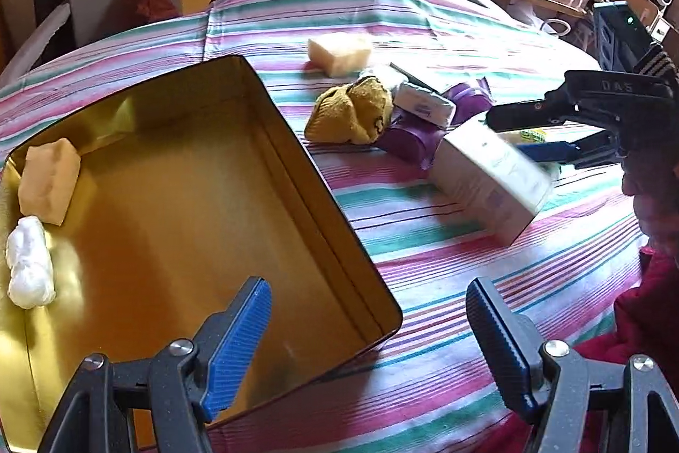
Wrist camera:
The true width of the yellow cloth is 7 centimeters.
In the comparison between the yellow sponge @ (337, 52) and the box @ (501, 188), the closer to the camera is the box.
